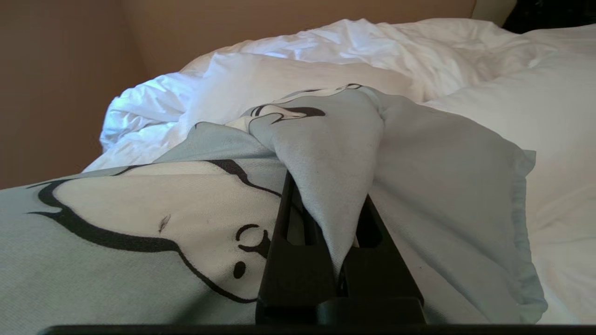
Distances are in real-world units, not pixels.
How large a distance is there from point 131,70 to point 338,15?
1.570 m

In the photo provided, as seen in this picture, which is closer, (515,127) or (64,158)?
(515,127)

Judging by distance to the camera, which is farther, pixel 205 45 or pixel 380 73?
pixel 205 45

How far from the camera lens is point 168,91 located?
1.127 m

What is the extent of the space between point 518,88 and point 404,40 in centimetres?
50.1

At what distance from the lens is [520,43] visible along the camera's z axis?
1.226 meters

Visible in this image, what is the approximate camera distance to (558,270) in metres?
0.512

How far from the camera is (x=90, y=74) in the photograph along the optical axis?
6.177 feet

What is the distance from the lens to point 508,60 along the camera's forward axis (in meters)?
1.135

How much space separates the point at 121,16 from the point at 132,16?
0.074 meters

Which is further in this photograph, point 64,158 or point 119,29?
point 119,29

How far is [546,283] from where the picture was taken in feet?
1.618

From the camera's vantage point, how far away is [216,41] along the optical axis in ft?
7.367

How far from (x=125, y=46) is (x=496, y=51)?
2331 mm

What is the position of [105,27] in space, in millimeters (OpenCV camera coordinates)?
(-1302, -955, 2002)

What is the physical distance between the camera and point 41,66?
5.215 feet

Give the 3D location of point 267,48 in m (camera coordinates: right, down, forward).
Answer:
(-0.132, -0.519, 1.283)

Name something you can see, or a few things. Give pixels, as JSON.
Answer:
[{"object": "penguin pillow", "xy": [139, 210]}]
